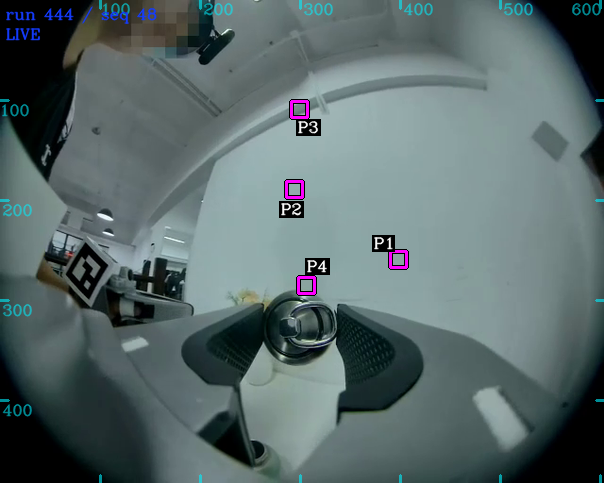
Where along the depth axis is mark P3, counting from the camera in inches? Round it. 28 in
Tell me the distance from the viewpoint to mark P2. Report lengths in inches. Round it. 23 in
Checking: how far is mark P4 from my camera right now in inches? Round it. 18 in
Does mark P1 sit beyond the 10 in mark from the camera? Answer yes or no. Yes
